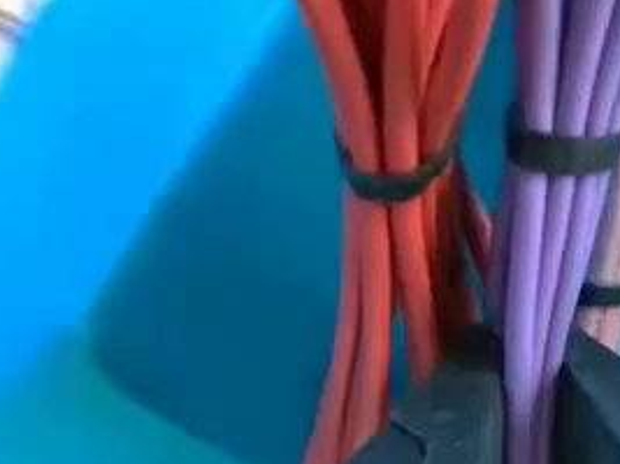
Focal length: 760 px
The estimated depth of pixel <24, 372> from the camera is 16.1 centimetres.
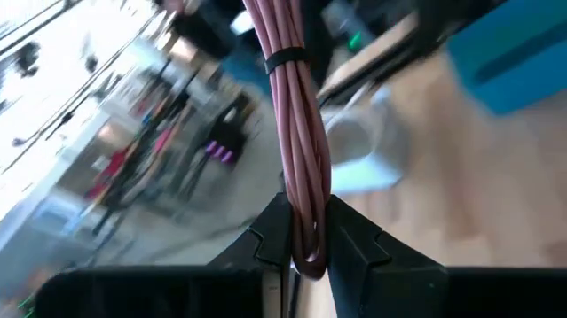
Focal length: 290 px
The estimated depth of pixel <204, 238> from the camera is 339.5 centimetres.
